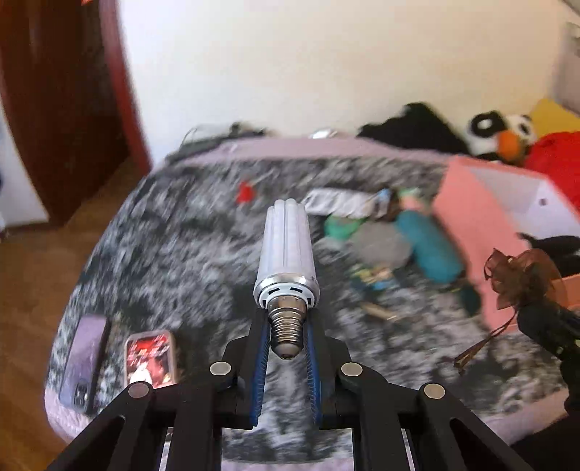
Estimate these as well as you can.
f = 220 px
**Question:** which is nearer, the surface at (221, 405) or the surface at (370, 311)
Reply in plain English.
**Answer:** Closer: the surface at (221, 405)

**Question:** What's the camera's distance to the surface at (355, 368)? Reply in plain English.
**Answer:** That's 7.5 centimeters.

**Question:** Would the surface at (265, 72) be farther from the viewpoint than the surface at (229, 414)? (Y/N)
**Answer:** Y

